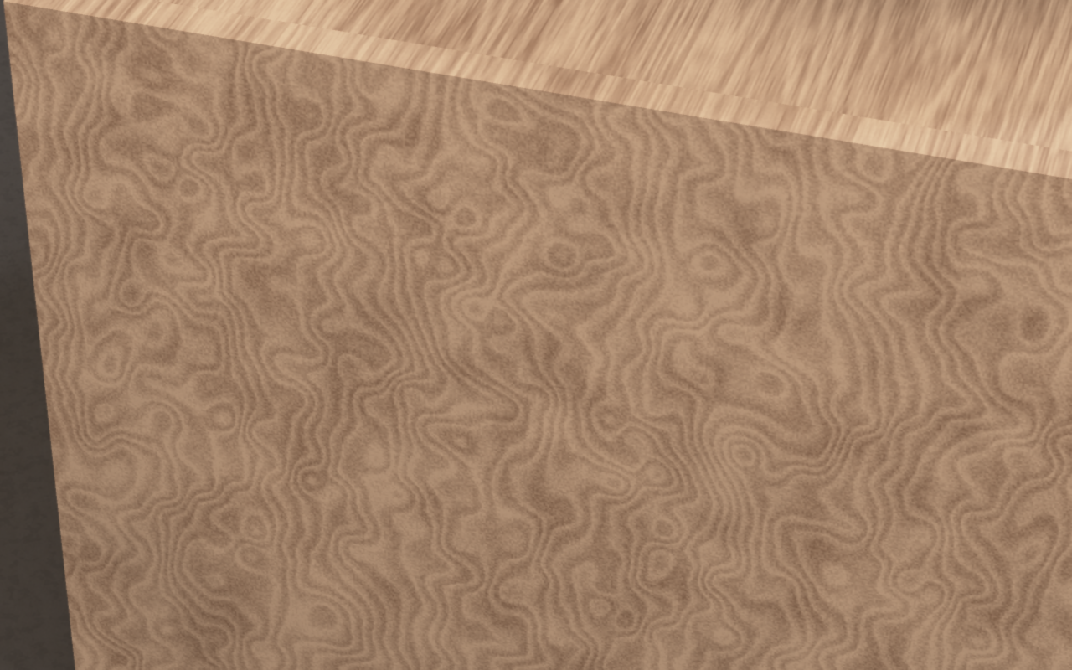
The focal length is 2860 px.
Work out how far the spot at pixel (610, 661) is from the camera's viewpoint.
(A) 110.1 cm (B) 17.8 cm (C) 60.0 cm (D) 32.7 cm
(C) 60.0 cm
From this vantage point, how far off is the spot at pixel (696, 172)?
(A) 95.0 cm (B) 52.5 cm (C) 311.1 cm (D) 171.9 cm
(B) 52.5 cm
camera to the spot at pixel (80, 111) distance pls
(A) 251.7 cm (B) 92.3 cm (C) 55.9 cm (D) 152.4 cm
(C) 55.9 cm
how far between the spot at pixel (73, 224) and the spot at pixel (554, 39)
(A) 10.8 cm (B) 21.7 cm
(A) 10.8 cm
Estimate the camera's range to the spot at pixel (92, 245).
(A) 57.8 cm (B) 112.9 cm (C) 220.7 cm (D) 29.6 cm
(A) 57.8 cm
